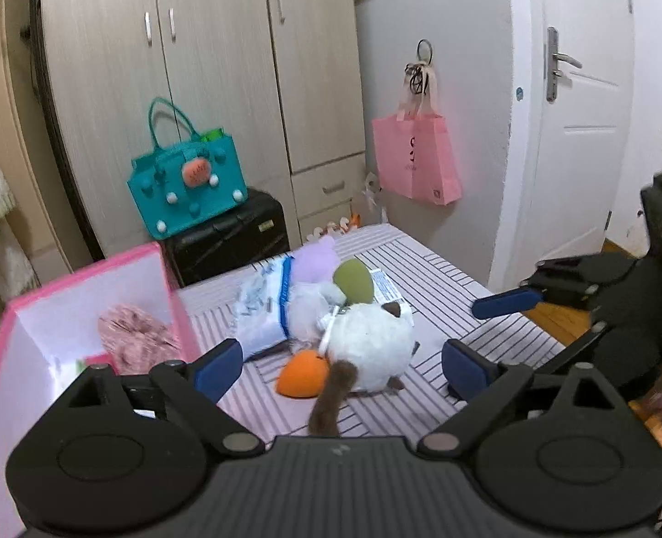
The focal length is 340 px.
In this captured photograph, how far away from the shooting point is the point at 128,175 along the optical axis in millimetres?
834

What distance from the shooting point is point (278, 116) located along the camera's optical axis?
1.029 metres

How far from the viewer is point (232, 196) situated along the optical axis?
2.871 ft

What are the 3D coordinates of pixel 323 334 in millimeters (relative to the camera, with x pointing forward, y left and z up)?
(280, 6, -54)

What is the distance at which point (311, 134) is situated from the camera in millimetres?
1128

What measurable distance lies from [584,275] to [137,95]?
102.3 cm

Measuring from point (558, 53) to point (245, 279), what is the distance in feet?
3.135

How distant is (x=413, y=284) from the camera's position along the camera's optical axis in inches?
15.57

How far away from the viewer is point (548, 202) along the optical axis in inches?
36.56

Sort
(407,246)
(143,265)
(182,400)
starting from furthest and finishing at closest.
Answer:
1. (407,246)
2. (143,265)
3. (182,400)

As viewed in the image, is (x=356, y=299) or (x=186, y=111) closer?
(x=356, y=299)

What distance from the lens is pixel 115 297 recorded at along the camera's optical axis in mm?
306

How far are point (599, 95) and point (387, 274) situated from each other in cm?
113.4

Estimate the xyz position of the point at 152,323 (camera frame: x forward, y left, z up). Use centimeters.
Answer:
(30.4, 17.7, -5.4)

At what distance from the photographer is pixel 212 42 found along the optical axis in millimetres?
790

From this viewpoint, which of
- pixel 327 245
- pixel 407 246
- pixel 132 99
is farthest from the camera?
pixel 132 99

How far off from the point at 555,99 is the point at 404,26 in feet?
1.687

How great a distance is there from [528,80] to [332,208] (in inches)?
34.14

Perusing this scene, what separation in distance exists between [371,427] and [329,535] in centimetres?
23.6

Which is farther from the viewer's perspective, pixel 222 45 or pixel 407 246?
pixel 222 45

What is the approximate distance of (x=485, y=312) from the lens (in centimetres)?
23.6

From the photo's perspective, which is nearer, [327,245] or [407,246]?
[327,245]

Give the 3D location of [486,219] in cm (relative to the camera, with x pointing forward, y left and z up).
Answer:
(89.7, -44.4, 14.2)
